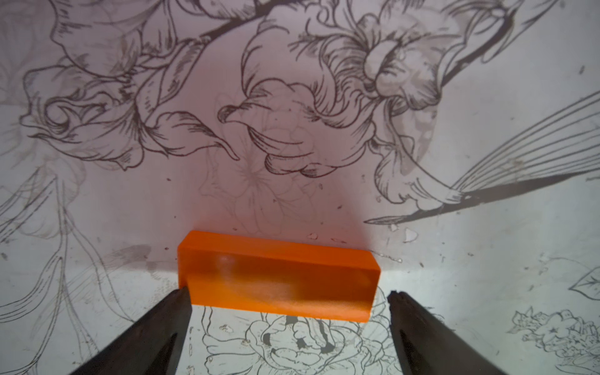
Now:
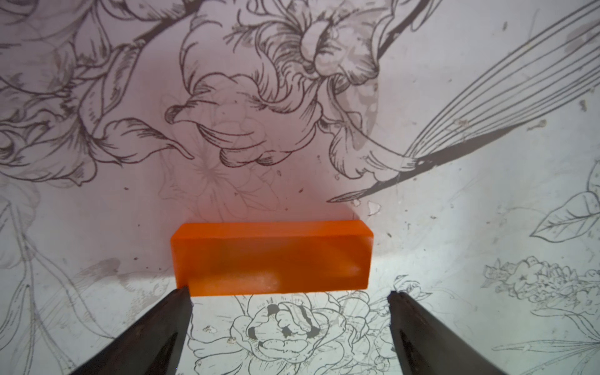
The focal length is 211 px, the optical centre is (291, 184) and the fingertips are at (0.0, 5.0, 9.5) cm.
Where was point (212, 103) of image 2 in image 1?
[267, 108]
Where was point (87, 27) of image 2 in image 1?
[157, 17]
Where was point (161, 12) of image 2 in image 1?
[231, 12]
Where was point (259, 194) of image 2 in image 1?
[297, 204]
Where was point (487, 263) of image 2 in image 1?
[519, 309]
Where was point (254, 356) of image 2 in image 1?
[265, 361]
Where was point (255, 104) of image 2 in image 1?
[309, 114]
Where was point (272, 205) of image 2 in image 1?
[308, 217]
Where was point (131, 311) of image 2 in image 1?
[153, 298]
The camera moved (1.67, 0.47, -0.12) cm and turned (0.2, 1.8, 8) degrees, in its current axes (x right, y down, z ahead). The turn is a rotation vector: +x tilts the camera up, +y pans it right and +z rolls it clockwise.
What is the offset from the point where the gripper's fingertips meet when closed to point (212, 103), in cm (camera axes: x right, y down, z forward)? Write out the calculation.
In image 1: (267, 108)
Lens distortion: small
With the camera's turn undone = (267, 108) rotated by (-0.2, -1.8, -8) degrees = (250, 113)
Shift in x = 250 - 212 = 38 px
Pixels from centre = 250 - 291 = -41 px
Depth = (focal length × move right - pixels from centre × move ahead) / shift = (211 × 1.67 - (-41) × (-0.12)) / 38 = (352.37 - 4.92) / 38 = 347.45 / 38 = 9.1 cm
Right of the camera ≈ -3.4 cm
Down from the camera ≈ -3.3 cm
From the fingertips = (right, down, depth) - fingertips = (-3.4, -3.3, 9.1) - (0.0, 5.0, 9.5) = (-3.4, -8.3, -0.4) cm
Between the fingers? no
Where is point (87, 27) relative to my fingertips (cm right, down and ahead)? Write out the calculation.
In image 1: (157, 17)
Lens distortion: small
With the camera's turn undone = (157, 17) rotated by (-0.2, -1.8, -8) degrees = (125, 36)
Shift in x = 125 - 87 = 38 px
Pixels from centre = 125 - 291 = -166 px
Depth = (focal length × move right - pixels from centre × move ahead) / shift = (211 × 1.67 - (-166) × (-0.12)) / 38 = (352.37 - 19.92) / 38 = 332.45 / 38 = 8.7 cm
Right of the camera ≈ -8.5 cm
Down from the camera ≈ -6.1 cm
From the fingertips = (right, down, depth) - fingertips = (-8.5, -6.1, 8.7) - (0.0, 5.0, 9.5) = (-8.5, -11.1, -0.8) cm
Between the fingers? no
